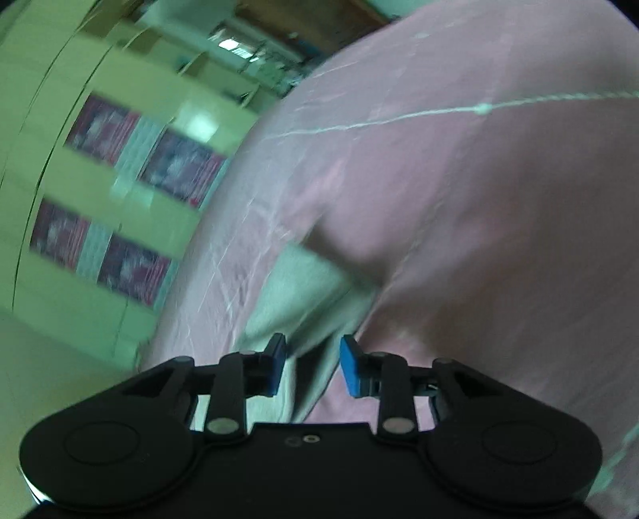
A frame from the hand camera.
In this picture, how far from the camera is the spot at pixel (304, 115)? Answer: 515 millimetres
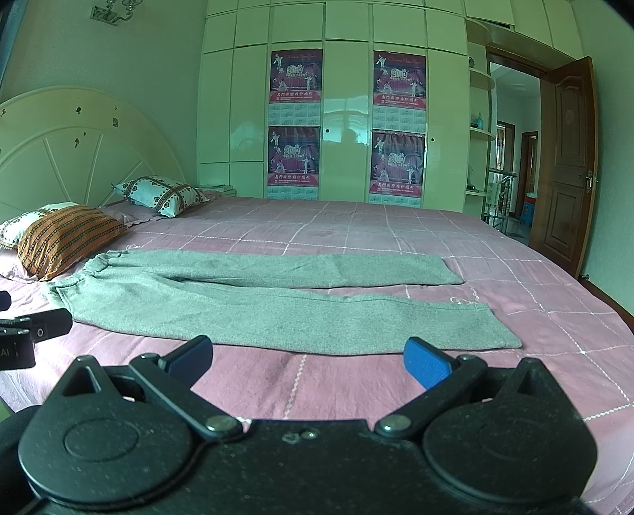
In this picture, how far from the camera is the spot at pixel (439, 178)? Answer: 1955 millimetres
